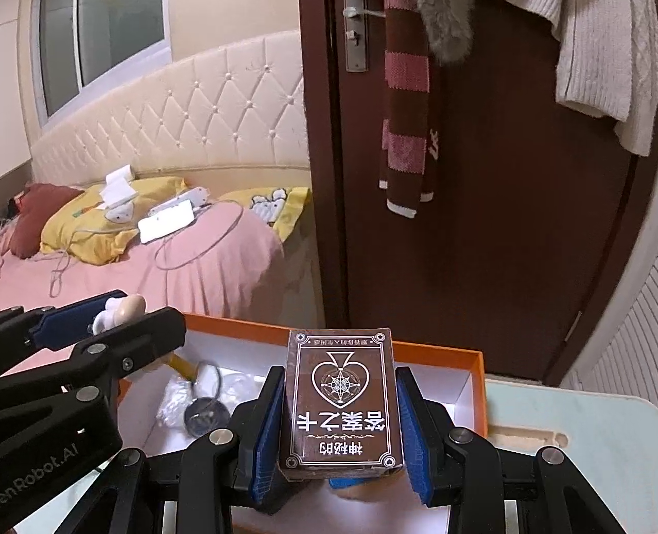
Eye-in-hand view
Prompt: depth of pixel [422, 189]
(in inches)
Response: Somewhere near 22.8 in.

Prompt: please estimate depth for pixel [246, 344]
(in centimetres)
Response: Depth: 22.6 cm.

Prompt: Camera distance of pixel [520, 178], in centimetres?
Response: Maybe 55.9 cm.

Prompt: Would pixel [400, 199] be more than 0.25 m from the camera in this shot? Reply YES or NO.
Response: YES

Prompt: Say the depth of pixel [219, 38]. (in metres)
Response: Roughly 0.612 m.

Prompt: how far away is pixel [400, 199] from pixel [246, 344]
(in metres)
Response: About 0.453 m, straight-line.

